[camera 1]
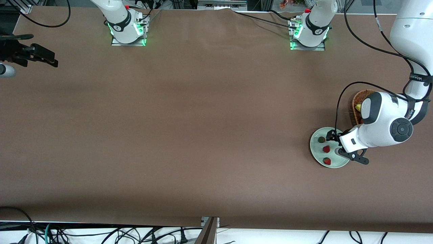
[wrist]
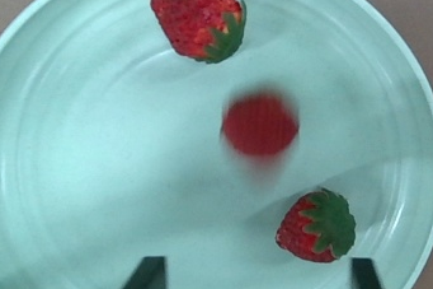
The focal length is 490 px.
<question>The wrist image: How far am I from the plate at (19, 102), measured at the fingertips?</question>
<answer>116 mm</answer>
